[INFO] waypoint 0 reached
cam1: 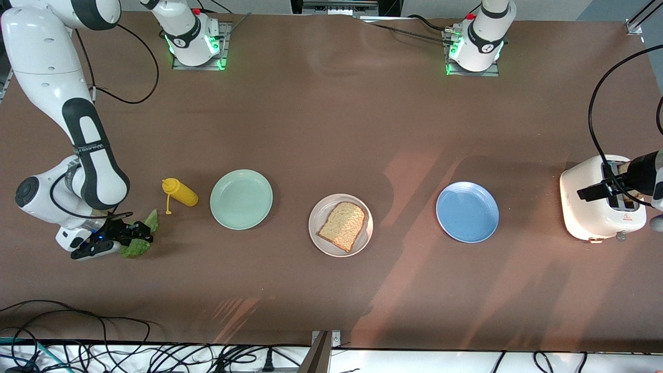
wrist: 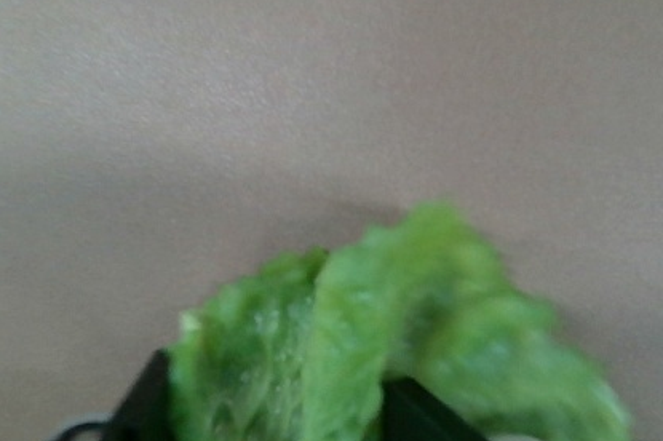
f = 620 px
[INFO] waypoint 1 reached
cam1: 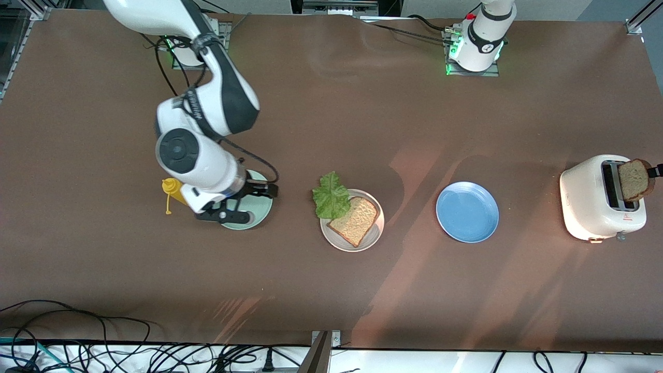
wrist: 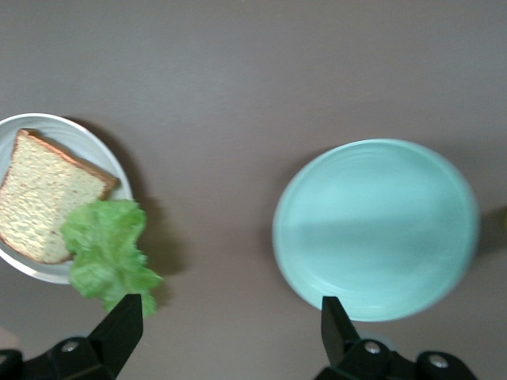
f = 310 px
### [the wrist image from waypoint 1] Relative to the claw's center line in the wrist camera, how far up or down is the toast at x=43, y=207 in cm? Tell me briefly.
Target offset 1.9 centimetres up.

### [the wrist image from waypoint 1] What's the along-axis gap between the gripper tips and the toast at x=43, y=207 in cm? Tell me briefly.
19.4 centimetres.

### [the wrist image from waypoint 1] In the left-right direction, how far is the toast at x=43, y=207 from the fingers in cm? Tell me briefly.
Something like 23.3 centimetres left.

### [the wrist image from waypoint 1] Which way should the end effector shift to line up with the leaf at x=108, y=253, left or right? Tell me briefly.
The answer is left.

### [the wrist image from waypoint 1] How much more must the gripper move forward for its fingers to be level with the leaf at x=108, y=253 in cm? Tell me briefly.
17.3 centimetres.

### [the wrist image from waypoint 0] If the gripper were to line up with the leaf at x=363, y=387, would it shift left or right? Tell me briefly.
I'd say right.

